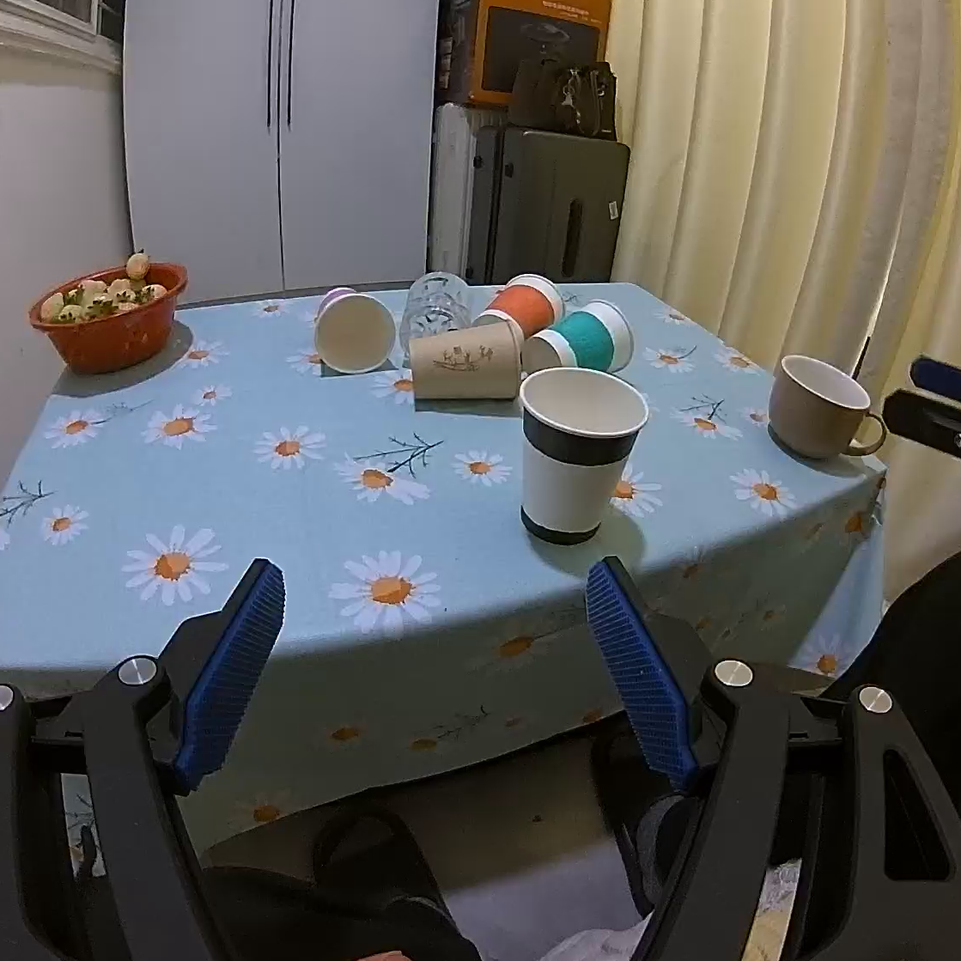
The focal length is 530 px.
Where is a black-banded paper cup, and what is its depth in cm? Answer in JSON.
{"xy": [572, 410], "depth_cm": 30.7}
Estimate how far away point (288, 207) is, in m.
1.593
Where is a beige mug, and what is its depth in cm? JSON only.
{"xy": [820, 405], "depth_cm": 37.6}
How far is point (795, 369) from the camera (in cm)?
43.5
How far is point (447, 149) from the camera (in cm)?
158.0
